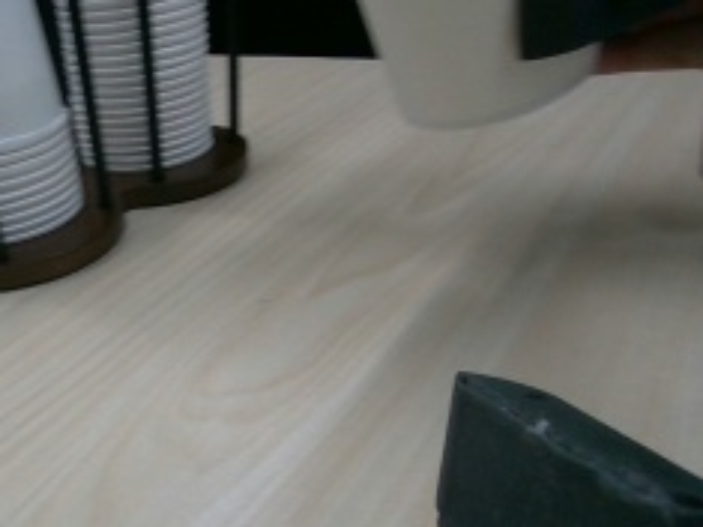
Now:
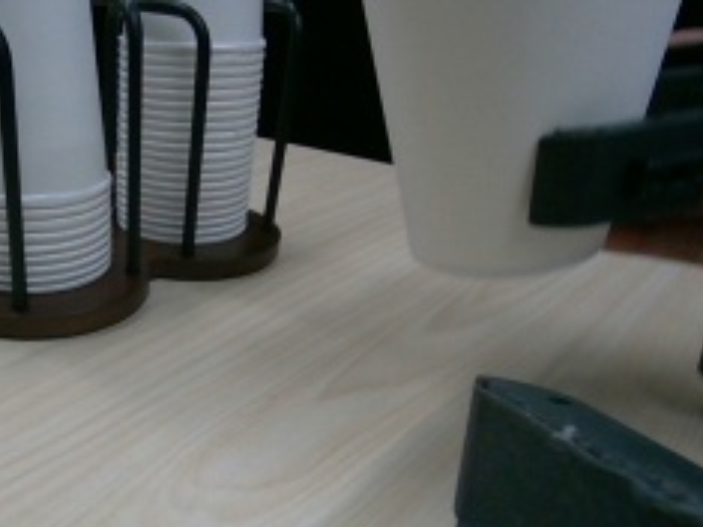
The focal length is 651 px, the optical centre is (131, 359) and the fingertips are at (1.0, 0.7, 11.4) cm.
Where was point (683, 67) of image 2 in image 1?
out of view
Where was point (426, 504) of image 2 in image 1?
[433, 374]
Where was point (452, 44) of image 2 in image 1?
out of view
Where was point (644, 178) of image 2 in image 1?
out of view
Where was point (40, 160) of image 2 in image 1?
out of view
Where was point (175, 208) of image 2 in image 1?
[137, 134]
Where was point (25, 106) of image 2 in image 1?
out of view
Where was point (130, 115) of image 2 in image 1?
[77, 46]
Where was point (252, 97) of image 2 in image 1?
[196, 5]
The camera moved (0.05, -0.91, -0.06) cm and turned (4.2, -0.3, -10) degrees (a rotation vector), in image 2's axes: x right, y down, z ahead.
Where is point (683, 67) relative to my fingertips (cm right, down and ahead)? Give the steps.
Match in image 1: out of view, so can't triangulate
Depth by eye ≈ 20.6 cm
Right of the camera = (x - centre x) · depth / focal length = (683 - 131) · 20.6 / 651 = 17.5 cm
Down from the camera = (y - centre y) · depth / focal length = (67 - 359) · 20.6 / 651 = -9.2 cm
Offset = (right, down, depth) - fingertips = (17.5, -9.2, 20.6) - (1.0, 0.7, 11.4) = (16.5, -9.9, 9.2) cm
Would the fingertips close on that exact spot? no
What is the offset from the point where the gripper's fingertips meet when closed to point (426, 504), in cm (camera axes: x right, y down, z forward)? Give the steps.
Match in image 1: (433, 374)
Lens distortion: small
With the camera's turn undone = (433, 374) rotated by (-4.2, 0.3, 10) degrees = (428, 475)
Shift in y = 475 - 504 = -29 px
Pixels from centre = 475 - 359 = 116 px
Depth = (focal length · move down - pixels from centre · move ahead) / shift = (651 · (-0.91) - 116 · (-0.06)) / (-29) = (-592.41 - (-6.96)) / (-29) = -585.45 / (-29) = 20.2 cm
Right of the camera = (x - centre x) · depth / focal length = (426 - 131) · 20.2 / 651 = 9.2 cm
Down from the camera = (y - centre y) · depth / focal length = (504 - 359) · 20.2 / 651 = 4.5 cm
Offset = (right, down, depth) - fingertips = (9.2, 4.5, 20.2) - (1.0, 0.7, 11.4) = (8.2, 3.8, 8.8) cm
Would the fingertips close on that exact spot? no
